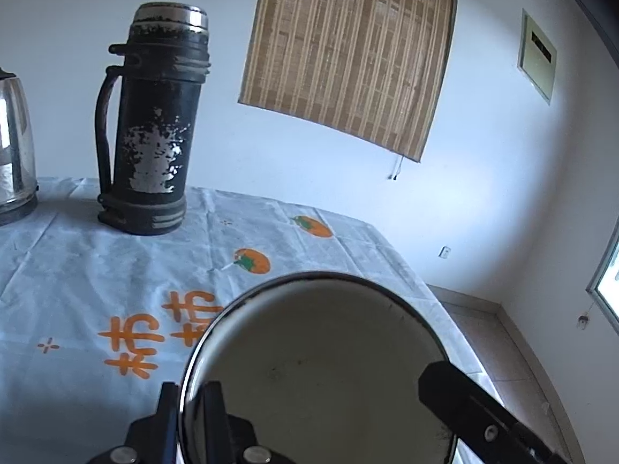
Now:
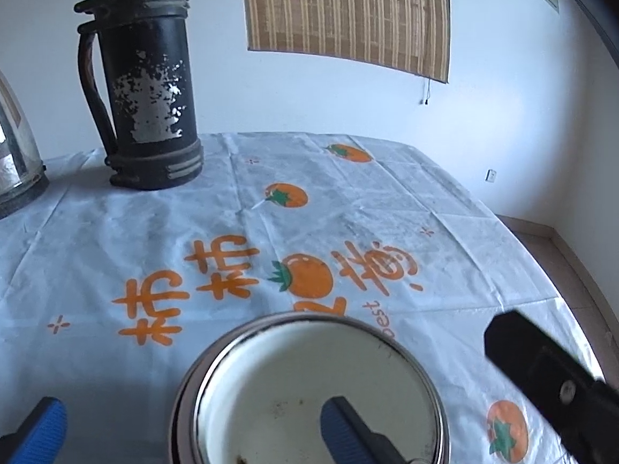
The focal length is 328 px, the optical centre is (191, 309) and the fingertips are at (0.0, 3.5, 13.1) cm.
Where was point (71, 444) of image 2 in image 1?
[59, 450]
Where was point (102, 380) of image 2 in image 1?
[87, 400]
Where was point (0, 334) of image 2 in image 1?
out of view
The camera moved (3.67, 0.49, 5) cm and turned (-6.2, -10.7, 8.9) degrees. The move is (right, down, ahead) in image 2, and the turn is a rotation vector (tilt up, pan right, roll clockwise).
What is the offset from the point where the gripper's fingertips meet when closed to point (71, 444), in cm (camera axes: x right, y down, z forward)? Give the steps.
Same point in image 1: (59, 450)
Lens distortion: large, but it mostly cancels out here
With the camera's turn undone = (59, 450) rotated by (6.2, 10.7, -8.9) degrees = (148, 416)
Disparity in x = 148 − 71 = 77 px
Pixels from centre = 148 − 191 = -43 px
Depth = (focal length × move right − pixels from centre × move ahead) / disparity = (328 × 3.67 − (-43) × 5) / 77 = (1203.76 − (-215)) / 77 = 1418.76 / 77 = 18.4 cm
Right of the camera ≈ -7.5 cm
Down from the camera ≈ 8.5 cm
Offset = (right, down, depth) − fingertips = (-7.5, 8.5, 18.4) − (0.0, 3.5, 13.1) = (-7.5, 5.0, 5.3) cm
Would the fingertips close on that exact spot? no
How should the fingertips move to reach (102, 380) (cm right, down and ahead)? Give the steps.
Same point in image 1: (87, 400)
Lens distortion: small
With the camera's turn undone = (87, 400) rotated by (6.2, 10.7, -8.9) degrees = (164, 370)
Disparity in x = 164 − 102 = 62 px
Pixels from centre = 164 − 191 = -27 px
Depth = (focal length × move right − pixels from centre × move ahead) / disparity = (328 × 3.67 − (-27) × 5) / 62 = (1203.76 − (-135)) / 62 = 1338.76 / 62 = 21.6 cm
Right of the camera ≈ -6.1 cm
Down from the camera ≈ 4.9 cm
Offset = (right, down, depth) − fingertips = (-6.1, 4.9, 21.6) − (0.0, 3.5, 13.1) = (-6.1, 1.4, 8.5) cm
Would the fingertips close on that exact spot? no
